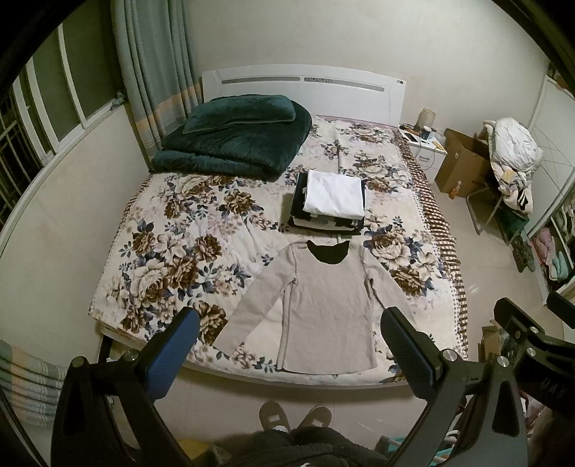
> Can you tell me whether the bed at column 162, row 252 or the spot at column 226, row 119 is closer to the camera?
The bed at column 162, row 252.
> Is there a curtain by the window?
Yes, there is.
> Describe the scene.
A bedroom is seen from above, with a bed covered in a floral sheet. A light long-sleeved garment is laid flat on it, near stacked pillows and a folded dark green blanket. Black gripper parts show at the edges, and a person's slippered feet are at the bottom.
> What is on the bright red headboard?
The headboard is white, not red, and nothing is resting on it.
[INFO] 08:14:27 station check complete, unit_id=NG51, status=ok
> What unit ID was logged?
NG51
